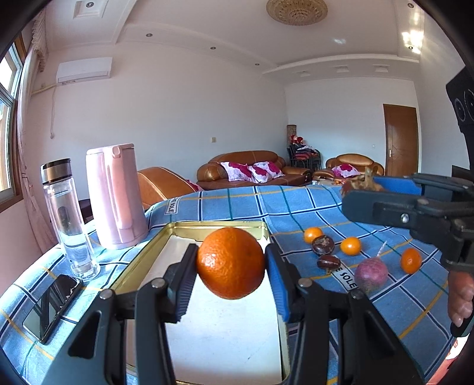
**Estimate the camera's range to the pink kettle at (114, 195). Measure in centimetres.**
28 centimetres.

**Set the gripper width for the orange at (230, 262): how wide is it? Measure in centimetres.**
Approximately 4 centimetres.

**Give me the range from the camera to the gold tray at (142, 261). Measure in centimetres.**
Maybe 24 centimetres.

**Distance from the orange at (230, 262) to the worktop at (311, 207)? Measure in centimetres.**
My estimate is 43 centimetres.

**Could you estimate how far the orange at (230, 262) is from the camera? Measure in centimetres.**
That's 9 centimetres.

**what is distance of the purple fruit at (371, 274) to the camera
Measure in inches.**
Roughly 7 inches.

